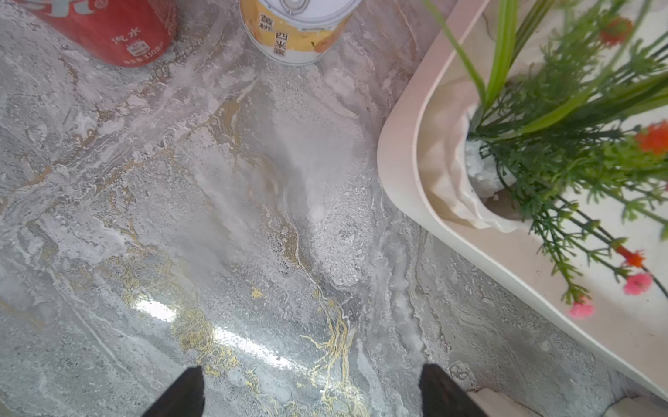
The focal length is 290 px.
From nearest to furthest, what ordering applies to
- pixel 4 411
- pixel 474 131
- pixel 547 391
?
1. pixel 474 131
2. pixel 4 411
3. pixel 547 391

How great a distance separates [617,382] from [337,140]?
0.380 meters

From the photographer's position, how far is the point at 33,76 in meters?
0.172

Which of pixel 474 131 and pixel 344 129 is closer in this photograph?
pixel 474 131

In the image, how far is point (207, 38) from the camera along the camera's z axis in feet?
0.640

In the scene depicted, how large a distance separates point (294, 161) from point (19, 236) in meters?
0.188

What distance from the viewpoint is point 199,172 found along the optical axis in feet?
0.665

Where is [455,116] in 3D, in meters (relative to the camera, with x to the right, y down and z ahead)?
(0.065, -0.046, 0.164)

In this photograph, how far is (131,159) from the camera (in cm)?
19.1

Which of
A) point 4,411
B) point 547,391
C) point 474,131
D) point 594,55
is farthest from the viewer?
point 547,391

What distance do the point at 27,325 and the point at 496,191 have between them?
314 millimetres

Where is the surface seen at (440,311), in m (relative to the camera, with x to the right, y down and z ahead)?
(0.092, 0.085, 0.264)

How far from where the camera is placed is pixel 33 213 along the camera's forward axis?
0.179 metres

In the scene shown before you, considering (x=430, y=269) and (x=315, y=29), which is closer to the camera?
(x=315, y=29)

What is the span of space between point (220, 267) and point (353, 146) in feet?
0.434

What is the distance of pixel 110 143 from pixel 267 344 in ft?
0.579

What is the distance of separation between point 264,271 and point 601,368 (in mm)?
358

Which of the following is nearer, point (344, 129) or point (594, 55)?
point (594, 55)

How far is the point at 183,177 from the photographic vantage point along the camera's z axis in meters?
0.200

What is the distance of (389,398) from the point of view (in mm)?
260

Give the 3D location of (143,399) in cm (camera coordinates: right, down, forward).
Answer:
(-14.4, 13.5, 20.9)

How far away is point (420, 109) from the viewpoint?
15.4 cm

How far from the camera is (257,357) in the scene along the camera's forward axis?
0.746 feet
